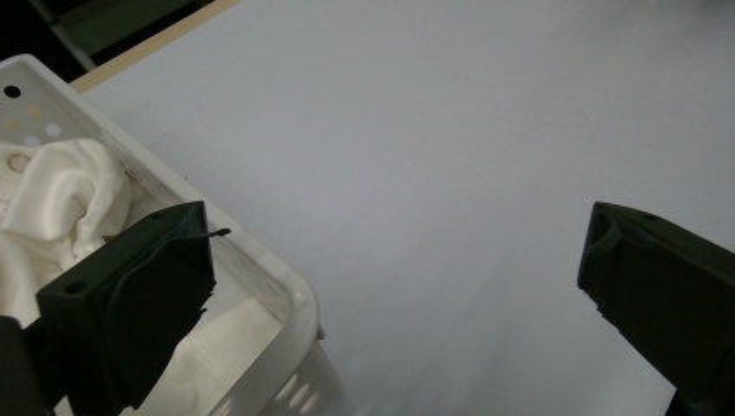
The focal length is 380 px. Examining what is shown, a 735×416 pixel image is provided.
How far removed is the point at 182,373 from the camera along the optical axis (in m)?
0.17

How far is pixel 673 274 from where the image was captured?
0.07 meters

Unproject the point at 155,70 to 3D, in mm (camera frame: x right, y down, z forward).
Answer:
(-209, -136, 370)

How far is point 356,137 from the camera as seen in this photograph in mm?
252

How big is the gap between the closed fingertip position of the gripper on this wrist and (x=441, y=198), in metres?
0.10

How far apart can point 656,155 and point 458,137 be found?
0.10m

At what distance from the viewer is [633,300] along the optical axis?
75 millimetres

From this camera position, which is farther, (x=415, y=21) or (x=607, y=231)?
(x=415, y=21)

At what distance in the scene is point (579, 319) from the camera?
0.16 meters

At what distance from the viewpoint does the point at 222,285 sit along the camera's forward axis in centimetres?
20.0

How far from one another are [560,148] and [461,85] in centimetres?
8.4

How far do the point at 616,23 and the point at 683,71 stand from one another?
0.226ft

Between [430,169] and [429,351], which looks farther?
[430,169]

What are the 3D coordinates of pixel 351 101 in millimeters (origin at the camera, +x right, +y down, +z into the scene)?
(-11, -78, 277)

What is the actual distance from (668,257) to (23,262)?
249 millimetres

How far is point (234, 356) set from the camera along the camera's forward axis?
0.553 feet

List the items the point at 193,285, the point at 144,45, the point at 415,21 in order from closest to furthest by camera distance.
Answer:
the point at 193,285 < the point at 415,21 < the point at 144,45

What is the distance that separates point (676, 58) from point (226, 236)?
297 millimetres

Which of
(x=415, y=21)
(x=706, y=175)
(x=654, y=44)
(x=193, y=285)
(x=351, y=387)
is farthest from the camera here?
(x=415, y=21)

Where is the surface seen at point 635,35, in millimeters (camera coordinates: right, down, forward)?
(192, -123, 266)

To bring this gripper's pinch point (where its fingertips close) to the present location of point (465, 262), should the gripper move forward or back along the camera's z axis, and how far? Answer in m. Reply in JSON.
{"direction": "forward", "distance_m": 0.069}

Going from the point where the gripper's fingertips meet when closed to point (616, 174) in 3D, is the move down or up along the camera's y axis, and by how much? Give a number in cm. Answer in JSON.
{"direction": "up", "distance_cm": 2.4}

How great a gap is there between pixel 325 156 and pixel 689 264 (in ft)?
0.67

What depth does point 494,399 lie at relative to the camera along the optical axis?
144 millimetres

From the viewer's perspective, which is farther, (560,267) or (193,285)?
(560,267)

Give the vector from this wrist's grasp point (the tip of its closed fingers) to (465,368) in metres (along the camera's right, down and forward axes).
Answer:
(0.030, 0.059, 0.040)

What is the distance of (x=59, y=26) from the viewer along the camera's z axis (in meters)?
1.27
